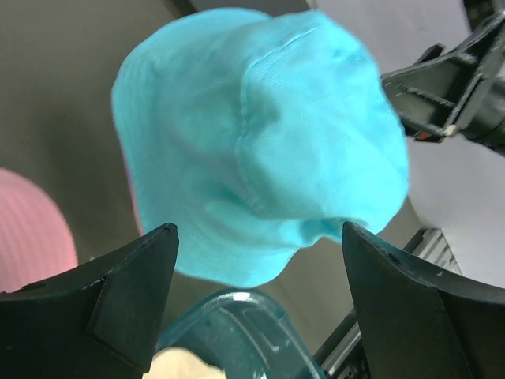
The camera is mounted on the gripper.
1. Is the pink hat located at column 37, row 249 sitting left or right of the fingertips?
I'm going with left.
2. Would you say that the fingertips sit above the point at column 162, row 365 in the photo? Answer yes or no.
Yes.
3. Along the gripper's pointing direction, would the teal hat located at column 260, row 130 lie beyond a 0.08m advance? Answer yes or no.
No
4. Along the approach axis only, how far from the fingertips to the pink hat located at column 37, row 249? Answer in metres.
Roughly 0.029m.
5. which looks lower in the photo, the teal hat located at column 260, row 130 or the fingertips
In the photo, the fingertips appear lower than the teal hat located at column 260, row 130.
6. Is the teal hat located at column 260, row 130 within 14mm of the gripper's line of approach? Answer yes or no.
No
